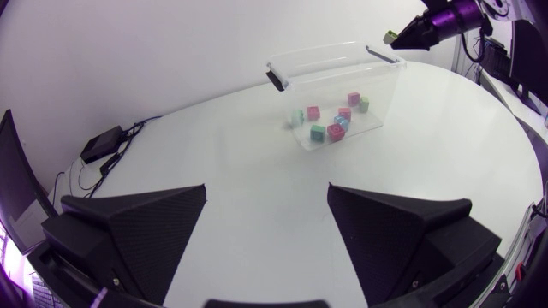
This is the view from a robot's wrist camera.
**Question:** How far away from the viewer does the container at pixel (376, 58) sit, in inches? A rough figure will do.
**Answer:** 16 inches.

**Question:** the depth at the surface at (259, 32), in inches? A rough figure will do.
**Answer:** 24 inches.

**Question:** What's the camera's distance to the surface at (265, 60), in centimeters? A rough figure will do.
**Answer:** 69 centimeters.

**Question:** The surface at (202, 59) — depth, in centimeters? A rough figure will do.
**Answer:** 63 centimeters.

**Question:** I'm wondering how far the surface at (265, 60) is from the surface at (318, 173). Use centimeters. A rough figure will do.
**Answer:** 49 centimeters.

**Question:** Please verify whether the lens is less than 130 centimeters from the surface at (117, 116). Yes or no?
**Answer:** Yes.

